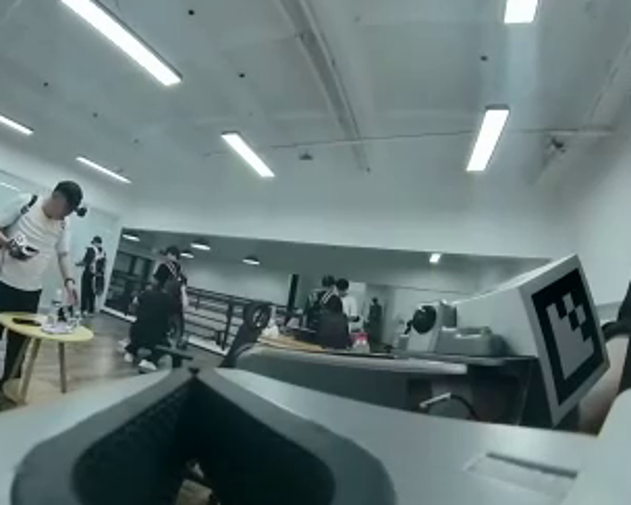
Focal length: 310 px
Between the surface at [19, 294] and the surface at [88, 362], which is nearer the lens?

The surface at [19, 294].

Please report the distance between the lens and the surface at [310, 96]. Roughly is fine.

11 feet.

So how far away from us is the surface at [465, 142] in this picture? Roughly is fine.

13 feet.

